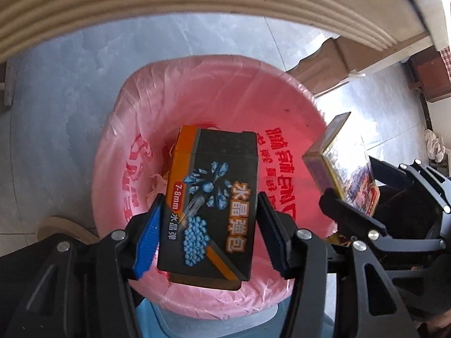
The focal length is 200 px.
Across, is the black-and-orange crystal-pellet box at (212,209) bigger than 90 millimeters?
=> no
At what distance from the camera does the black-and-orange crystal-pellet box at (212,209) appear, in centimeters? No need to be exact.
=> around 10 centimeters
